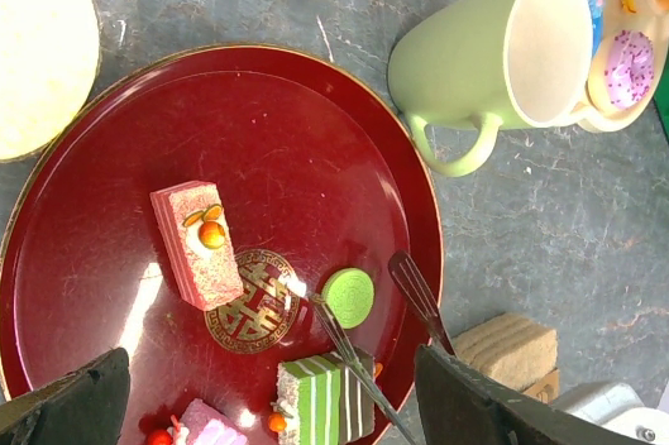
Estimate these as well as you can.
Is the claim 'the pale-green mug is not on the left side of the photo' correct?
yes
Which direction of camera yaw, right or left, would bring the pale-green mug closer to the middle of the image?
right
